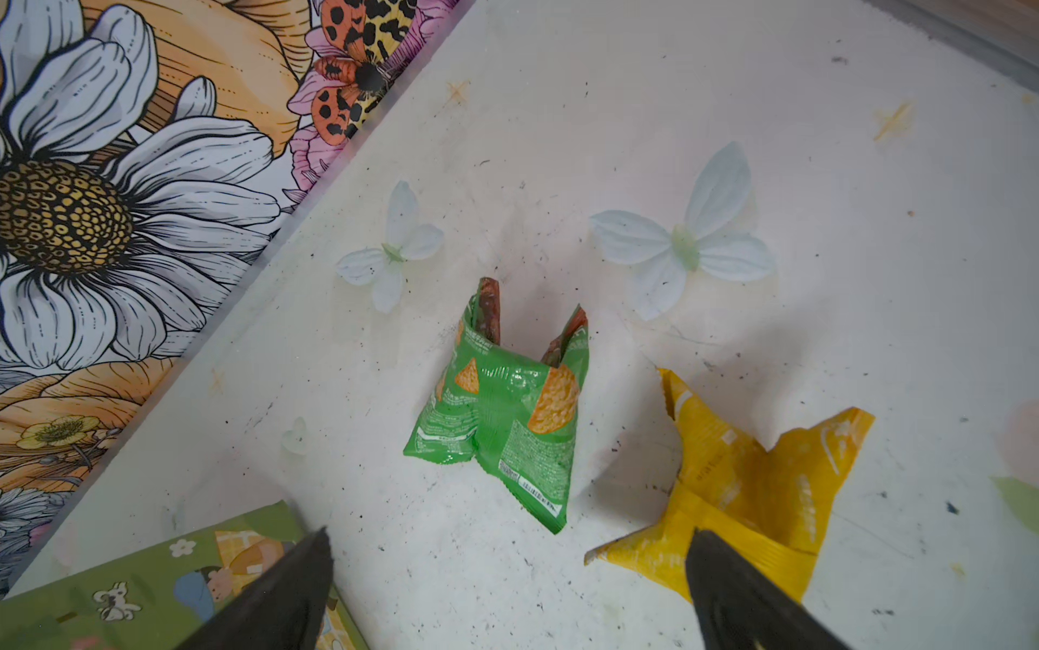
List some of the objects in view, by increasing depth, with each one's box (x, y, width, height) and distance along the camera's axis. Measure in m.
yellow snack bag: [585, 369, 290, 233]; 0.149 m
green snack bag: [404, 278, 185, 256]; 0.203 m
green illustrated book: [0, 502, 367, 148]; 0.216 m

